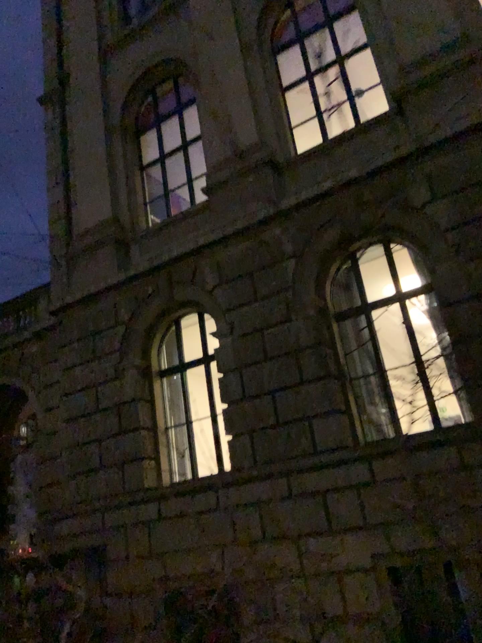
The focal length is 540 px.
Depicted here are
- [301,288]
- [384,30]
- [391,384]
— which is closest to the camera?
[384,30]

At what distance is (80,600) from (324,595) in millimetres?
540

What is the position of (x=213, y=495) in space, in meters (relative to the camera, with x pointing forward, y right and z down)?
(1.24, -0.06, 0.42)

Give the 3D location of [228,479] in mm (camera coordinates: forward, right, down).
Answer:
(1197, -25, 367)

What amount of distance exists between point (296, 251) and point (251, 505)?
0.54 m

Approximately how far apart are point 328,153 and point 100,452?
0.69 meters

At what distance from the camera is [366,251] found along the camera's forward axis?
2.67ft

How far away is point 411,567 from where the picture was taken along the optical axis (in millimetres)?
1651

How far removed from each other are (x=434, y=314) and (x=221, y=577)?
1.04 m

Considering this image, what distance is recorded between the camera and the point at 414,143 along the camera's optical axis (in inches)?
32.4

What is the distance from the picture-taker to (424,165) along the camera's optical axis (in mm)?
805

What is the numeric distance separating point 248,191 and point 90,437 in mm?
569

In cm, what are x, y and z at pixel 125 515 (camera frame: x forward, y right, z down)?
(122, -26, 45)

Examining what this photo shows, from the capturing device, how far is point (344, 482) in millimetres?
1148

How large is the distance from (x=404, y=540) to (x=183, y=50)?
4.52 ft

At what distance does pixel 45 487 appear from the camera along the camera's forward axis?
1.31m

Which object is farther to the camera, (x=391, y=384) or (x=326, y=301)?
(x=391, y=384)

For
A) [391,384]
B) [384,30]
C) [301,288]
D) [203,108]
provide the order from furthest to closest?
[391,384] → [301,288] → [203,108] → [384,30]

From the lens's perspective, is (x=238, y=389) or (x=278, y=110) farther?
(x=238, y=389)

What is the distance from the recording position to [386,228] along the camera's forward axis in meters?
0.80

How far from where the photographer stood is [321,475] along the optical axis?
1157 mm

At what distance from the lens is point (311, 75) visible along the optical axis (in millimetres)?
772

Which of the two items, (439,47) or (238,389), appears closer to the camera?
(439,47)
